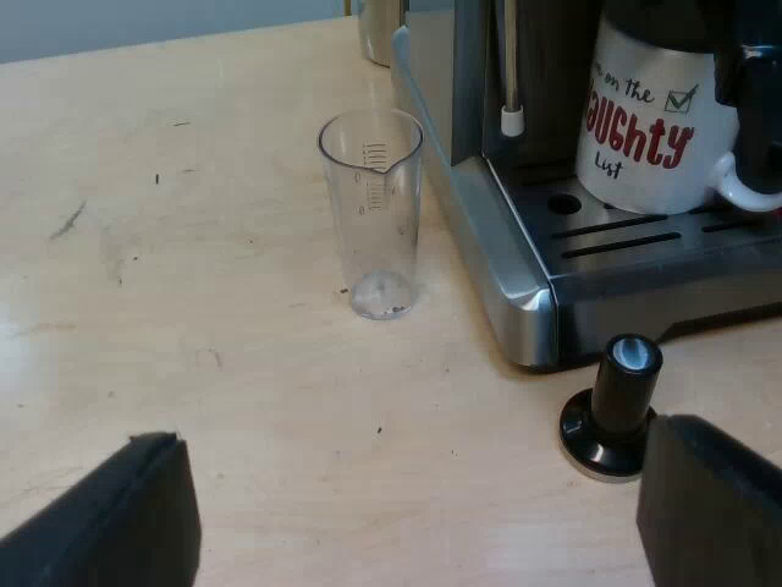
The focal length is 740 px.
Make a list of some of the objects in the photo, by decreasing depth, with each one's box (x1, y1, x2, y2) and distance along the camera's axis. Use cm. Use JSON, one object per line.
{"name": "silver espresso machine", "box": [391, 0, 782, 371], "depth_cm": 41.2}
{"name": "clear plastic measuring cup", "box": [318, 109, 423, 319], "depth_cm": 39.3}
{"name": "white mug", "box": [577, 18, 782, 214], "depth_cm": 36.7}
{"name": "black coffee tamper", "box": [560, 334, 663, 482], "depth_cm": 35.0}

